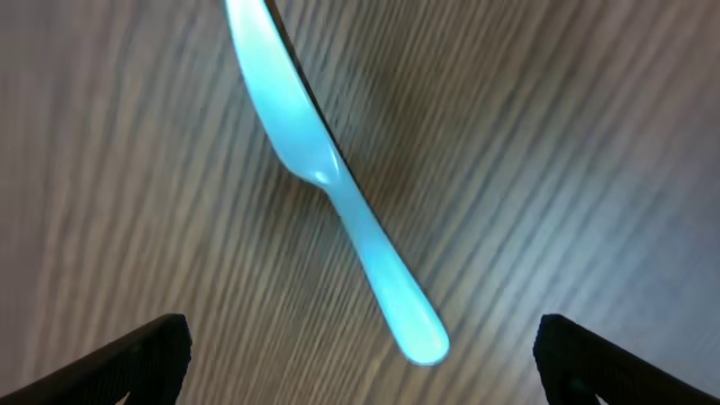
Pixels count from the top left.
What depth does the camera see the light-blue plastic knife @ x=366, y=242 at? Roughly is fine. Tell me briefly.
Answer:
Its depth is about 16 cm.
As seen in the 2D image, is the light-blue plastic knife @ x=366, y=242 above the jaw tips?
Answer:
Yes.
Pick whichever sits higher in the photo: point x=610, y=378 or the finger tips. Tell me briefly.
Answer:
The finger tips are higher in the photo.
